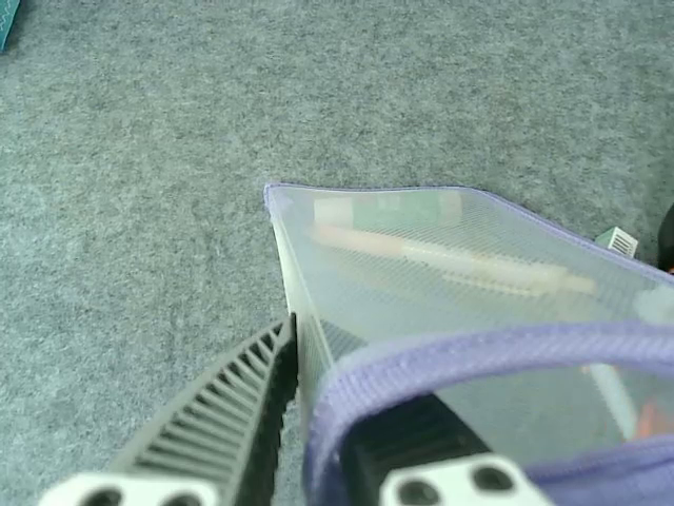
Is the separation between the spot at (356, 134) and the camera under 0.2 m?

nope

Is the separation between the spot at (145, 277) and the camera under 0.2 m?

nope

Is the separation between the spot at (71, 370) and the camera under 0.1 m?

nope

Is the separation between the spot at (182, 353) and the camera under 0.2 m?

nope

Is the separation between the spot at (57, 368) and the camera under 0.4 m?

yep

